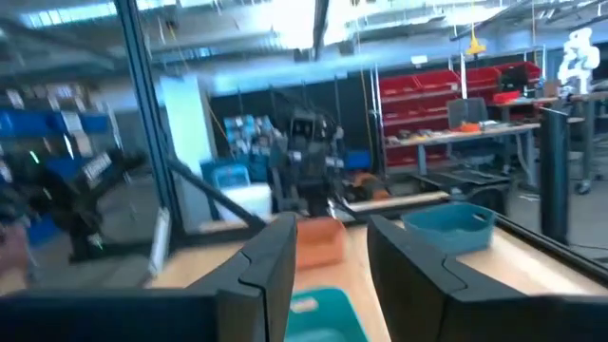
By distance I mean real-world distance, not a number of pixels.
the spot at (281, 207) → the spot at (48, 83) length: 10.0 feet
the spot at (492, 123) → the spot at (216, 254) length: 11.8 feet
the spot at (388, 49) → the spot at (305, 30) length: 3.6 feet
